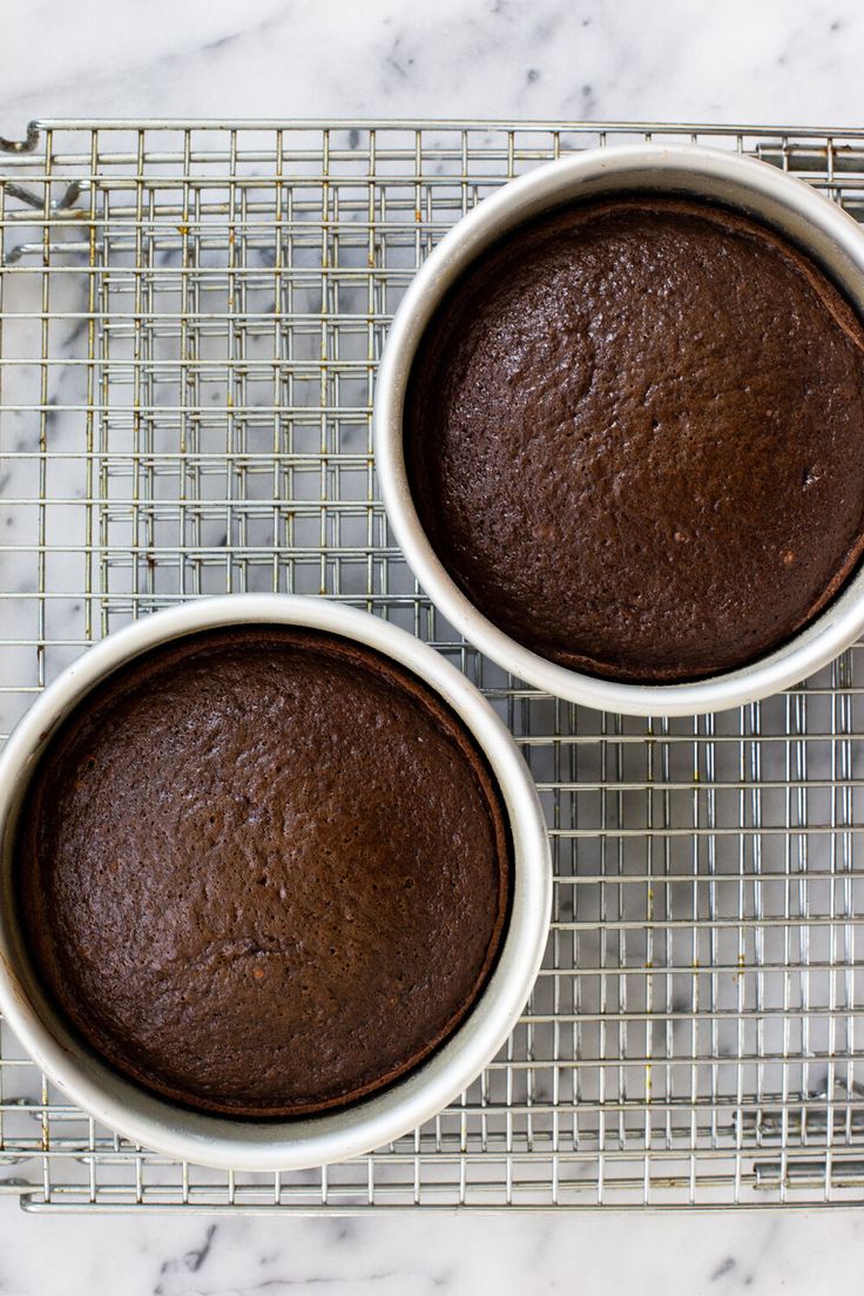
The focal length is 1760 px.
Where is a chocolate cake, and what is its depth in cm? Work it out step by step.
Pixel: (264, 871)
Opposite edges: (20, 844), (505, 898)
Size in the image = √((505 − 20)² + (898 − 844)²) = 488 px
Real size ≈ 19.3 cm
Distance from the camera = focal length × real size ÷ size in the image = 1760 × 19.3 ÷ 488 = 69.6 cm
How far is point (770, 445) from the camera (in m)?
0.688
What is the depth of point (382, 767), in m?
0.691
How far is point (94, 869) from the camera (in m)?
0.696
